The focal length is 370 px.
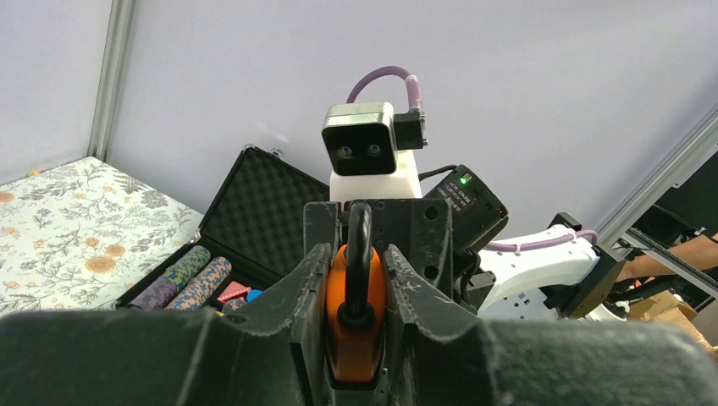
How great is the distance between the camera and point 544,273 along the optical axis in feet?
1.346

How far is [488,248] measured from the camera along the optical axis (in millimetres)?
389

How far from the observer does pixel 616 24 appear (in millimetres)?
597

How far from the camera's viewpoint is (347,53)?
0.674 m

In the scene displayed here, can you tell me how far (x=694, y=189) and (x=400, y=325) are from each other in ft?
3.164

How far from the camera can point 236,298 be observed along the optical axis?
64.5cm

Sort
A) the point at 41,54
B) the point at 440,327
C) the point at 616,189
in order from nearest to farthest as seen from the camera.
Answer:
1. the point at 440,327
2. the point at 41,54
3. the point at 616,189

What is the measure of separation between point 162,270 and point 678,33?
3.050 ft

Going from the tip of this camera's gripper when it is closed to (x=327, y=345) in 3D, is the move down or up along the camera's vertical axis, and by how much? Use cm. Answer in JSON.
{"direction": "down", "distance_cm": 2.3}

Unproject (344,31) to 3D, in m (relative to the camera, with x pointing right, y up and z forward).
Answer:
(-0.030, 0.319, 0.660)

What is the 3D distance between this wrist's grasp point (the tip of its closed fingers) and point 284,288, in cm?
5.6

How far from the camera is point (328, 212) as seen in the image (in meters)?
0.212

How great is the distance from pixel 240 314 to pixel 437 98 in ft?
2.192

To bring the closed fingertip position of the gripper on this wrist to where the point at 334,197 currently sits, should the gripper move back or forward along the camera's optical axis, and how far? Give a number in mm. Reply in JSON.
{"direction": "forward", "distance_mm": 94}

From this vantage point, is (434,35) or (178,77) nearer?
(434,35)

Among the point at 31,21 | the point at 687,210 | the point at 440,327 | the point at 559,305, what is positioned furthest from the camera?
the point at 687,210

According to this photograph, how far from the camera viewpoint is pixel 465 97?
0.675 m

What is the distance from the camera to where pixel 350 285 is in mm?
101

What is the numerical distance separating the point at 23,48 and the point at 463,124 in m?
0.740

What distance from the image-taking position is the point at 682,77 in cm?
61.4

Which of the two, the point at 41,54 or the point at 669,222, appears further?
the point at 669,222

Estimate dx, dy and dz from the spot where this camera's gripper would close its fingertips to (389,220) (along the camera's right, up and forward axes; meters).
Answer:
(0.019, 0.011, 0.062)

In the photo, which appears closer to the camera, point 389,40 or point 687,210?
point 389,40

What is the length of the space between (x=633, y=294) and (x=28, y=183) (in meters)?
1.732

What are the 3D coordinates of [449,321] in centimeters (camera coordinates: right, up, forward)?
(1.8, -2.4, 7.4)

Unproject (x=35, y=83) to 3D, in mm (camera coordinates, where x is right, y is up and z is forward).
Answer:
(-549, 209, 610)

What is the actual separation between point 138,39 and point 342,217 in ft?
2.444
